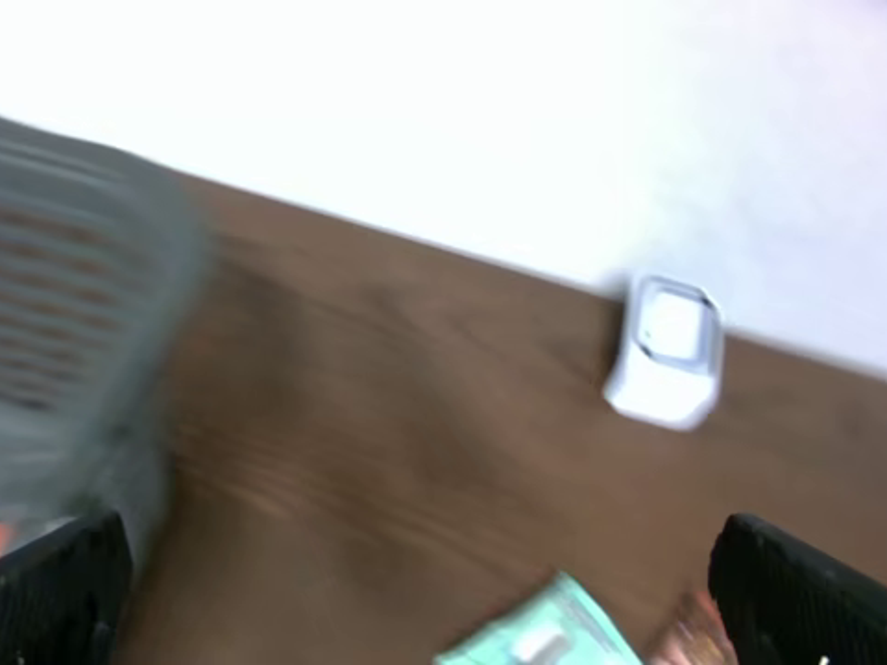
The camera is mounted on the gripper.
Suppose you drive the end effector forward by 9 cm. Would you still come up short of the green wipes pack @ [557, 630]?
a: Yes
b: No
a: Yes
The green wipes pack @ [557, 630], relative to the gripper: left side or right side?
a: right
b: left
a: right
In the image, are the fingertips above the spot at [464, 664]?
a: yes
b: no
a: yes
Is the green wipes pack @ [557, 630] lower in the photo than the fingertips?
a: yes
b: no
a: yes
